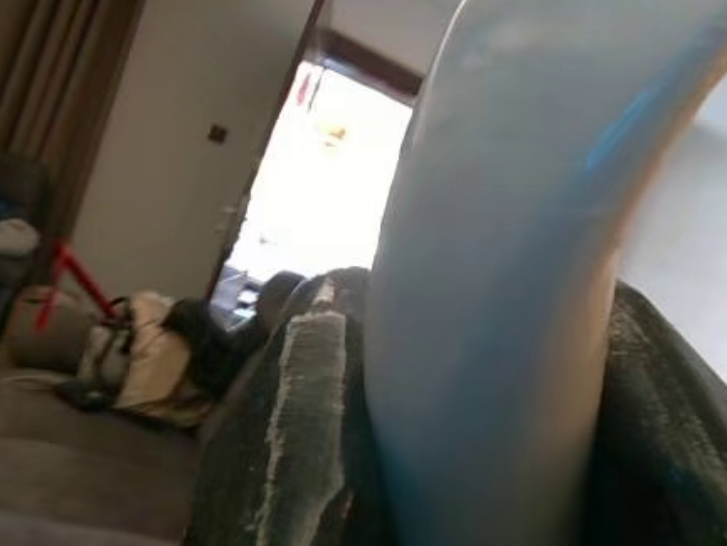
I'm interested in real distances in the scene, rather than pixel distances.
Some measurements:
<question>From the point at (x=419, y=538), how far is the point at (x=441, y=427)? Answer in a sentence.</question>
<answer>Going straight from the point at (x=419, y=538) to the point at (x=441, y=427) covers 1.1 centimeters.</answer>
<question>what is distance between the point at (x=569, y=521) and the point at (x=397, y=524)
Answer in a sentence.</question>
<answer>Going straight from the point at (x=569, y=521) to the point at (x=397, y=524) covers 1.6 centimeters.</answer>
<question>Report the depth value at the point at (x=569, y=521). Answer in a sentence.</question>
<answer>The distance between the lens and the point at (x=569, y=521) is 6.2 centimeters.</answer>
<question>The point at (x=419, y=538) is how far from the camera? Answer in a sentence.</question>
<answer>The estimated depth of the point at (x=419, y=538) from the camera is 6.2 centimeters.</answer>
